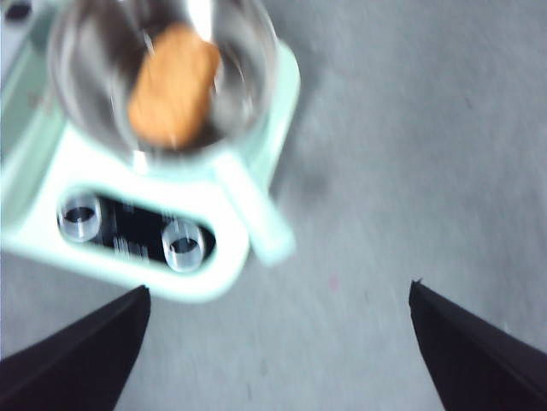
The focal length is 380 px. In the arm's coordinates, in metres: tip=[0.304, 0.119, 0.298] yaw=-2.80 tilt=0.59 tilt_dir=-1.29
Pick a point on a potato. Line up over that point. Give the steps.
Potato: pixel (174, 83)
Going straight down, the gripper lands at: (267, 291)
Error right in the image ≈ -0.069 m
Error up in the image ≈ 0.139 m
Image right, in the arm's axes = (cos(yaw), sin(yaw)) = (cos(-2.80), sin(-2.80)) = (-0.942, -0.335)
Image up, in the arm's axes = (-sin(yaw), cos(yaw)) = (0.335, -0.942)
Move = error right × image right + error up × image up = -0.069 × (-0.942, -0.335) + 0.139 × (0.335, -0.942) = (0.112, -0.108) m
Target = tip + move = (0.304, 0.119) + (0.112, -0.108) = (0.416, 0.011) m
Distance to move = √(0.112² + (-0.108)²) = 0.156 m
Lined up to begin with (within 0.02 m)? 0.156 ≥ 0.02, so no
